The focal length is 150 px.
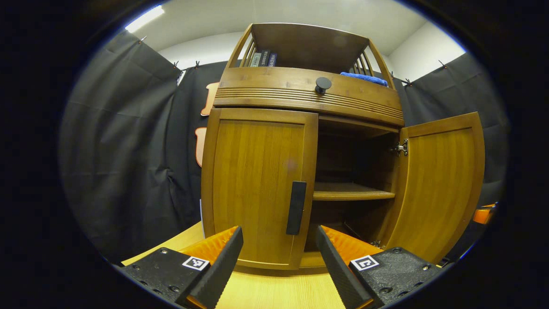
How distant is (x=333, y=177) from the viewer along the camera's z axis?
65.0cm

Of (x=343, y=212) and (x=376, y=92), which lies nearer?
(x=376, y=92)

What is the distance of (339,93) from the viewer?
0.33m

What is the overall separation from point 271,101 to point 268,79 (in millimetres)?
78

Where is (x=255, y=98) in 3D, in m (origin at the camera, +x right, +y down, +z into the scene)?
(-0.046, -0.153, 0.339)

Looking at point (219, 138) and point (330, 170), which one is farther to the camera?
point (330, 170)

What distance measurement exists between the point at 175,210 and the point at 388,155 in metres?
1.25

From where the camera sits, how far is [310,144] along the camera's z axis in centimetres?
32.4

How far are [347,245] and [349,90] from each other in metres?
0.40

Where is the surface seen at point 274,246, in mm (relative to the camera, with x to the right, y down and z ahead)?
(-3, 265, 315)

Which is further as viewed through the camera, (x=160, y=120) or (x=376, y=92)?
(x=160, y=120)

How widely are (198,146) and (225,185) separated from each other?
2.288ft

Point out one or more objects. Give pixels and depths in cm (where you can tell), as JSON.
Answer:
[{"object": "table", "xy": [282, 298]}, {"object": "shoe cabinet", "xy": [306, 89], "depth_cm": 33.9}]

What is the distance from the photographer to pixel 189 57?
974 mm

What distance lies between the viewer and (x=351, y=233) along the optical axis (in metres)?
0.52

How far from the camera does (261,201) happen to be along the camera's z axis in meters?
0.32

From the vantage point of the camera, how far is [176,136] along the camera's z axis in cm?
89.1

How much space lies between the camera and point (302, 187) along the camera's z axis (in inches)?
11.51
